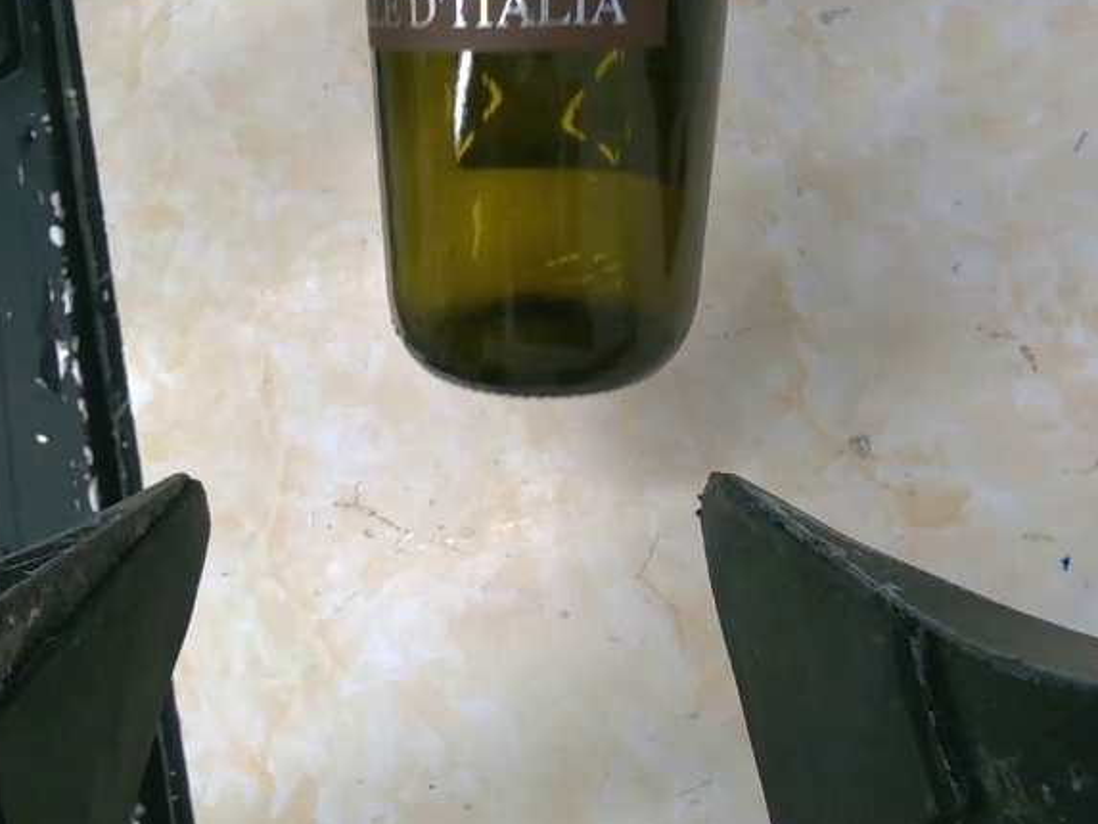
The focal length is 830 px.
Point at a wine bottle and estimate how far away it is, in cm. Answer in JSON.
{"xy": [545, 14], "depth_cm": 14.5}
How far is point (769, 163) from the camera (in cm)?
29.0
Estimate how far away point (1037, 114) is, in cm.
26.7
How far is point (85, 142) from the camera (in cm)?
39.1
